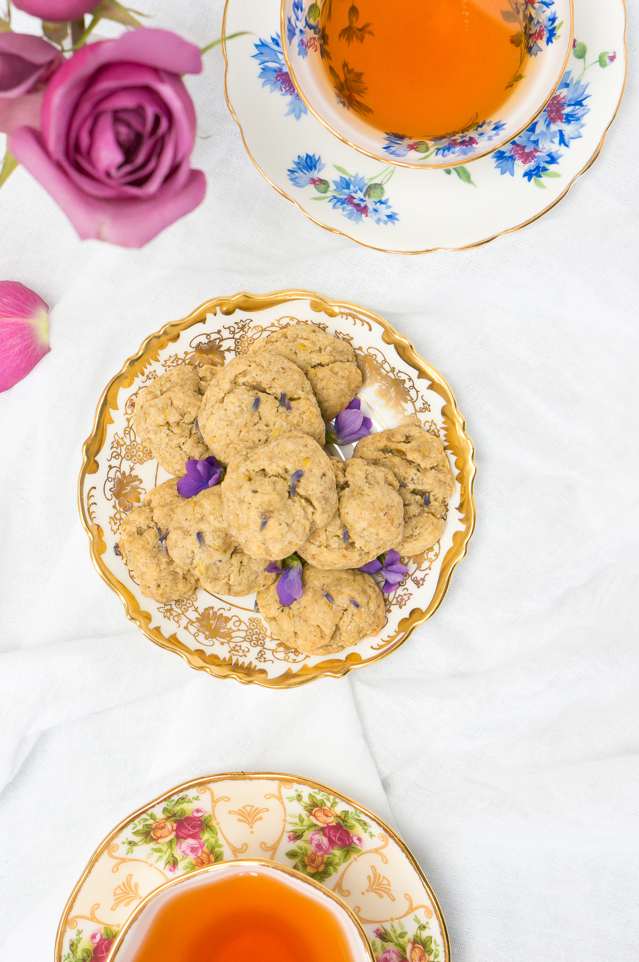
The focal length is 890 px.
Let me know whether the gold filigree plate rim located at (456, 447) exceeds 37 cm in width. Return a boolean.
False
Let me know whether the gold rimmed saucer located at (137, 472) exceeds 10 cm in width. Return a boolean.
True
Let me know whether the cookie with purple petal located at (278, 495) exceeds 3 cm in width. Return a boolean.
True
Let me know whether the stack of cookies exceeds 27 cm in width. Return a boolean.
False
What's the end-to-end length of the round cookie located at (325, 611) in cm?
5.0 cm.
